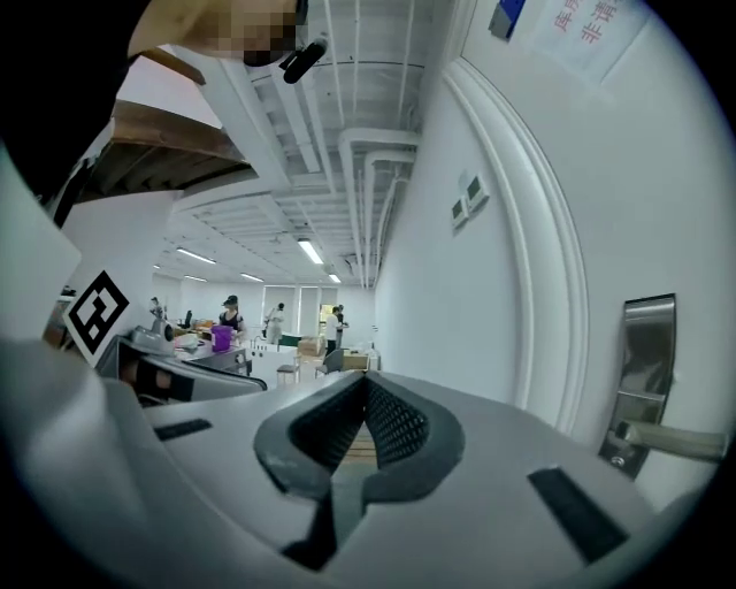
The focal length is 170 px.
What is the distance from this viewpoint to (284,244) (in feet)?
9.523

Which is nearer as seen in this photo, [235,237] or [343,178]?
[343,178]

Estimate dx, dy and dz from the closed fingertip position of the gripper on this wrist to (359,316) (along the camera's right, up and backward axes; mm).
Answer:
(-183, -702, -4115)

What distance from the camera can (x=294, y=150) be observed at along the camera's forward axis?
51.17 inches

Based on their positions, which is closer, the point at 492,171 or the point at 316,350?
the point at 492,171

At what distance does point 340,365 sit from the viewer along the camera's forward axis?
9.481 ft

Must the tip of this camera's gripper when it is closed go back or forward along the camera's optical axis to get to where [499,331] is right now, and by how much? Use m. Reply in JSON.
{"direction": "forward", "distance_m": 0.233}

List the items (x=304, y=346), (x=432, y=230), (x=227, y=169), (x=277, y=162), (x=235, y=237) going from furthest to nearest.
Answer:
1. (x=304, y=346)
2. (x=235, y=237)
3. (x=227, y=169)
4. (x=277, y=162)
5. (x=432, y=230)

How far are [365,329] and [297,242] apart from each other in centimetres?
255.2

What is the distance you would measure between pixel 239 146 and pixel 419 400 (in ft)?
5.732

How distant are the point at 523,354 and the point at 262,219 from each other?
2.949m

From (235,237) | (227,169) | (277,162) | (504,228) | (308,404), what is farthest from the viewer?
(235,237)

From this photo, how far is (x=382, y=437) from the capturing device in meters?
0.076

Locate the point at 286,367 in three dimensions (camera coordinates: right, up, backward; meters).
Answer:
(-1.479, -1.504, -2.879)

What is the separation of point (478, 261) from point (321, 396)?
51.1 centimetres

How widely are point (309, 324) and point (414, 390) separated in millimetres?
4617

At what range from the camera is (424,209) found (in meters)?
0.916

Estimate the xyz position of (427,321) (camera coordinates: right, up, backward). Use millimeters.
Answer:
(310, -182, -860)

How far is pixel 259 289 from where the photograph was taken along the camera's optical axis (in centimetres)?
418.3

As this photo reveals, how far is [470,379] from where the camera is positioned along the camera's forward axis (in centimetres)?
42.9

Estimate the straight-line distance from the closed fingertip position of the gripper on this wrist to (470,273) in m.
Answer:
0.501

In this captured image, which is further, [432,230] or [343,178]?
[343,178]

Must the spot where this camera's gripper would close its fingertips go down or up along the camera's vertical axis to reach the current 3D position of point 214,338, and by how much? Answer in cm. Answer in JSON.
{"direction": "down", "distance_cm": 31.7}

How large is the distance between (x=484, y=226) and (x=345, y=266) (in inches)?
134.50

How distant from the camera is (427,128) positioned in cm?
75.2

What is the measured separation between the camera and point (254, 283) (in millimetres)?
4201

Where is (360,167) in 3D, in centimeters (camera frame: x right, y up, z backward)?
(-5.3, 95.5, -124.2)
